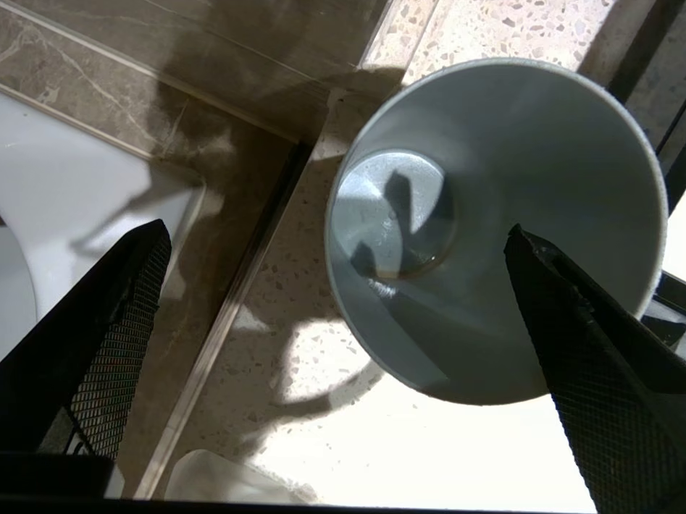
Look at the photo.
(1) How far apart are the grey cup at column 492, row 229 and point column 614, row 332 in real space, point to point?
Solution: 3.9 inches.
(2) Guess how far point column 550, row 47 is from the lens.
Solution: 8.4 inches.
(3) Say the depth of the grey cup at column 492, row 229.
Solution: 7.5 inches.
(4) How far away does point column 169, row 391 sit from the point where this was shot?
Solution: 18.9 inches.
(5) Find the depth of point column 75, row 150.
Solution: 16.3 inches.
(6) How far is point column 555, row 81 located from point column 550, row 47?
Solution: 4.7 inches.
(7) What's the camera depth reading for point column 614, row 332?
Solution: 3.8 inches.
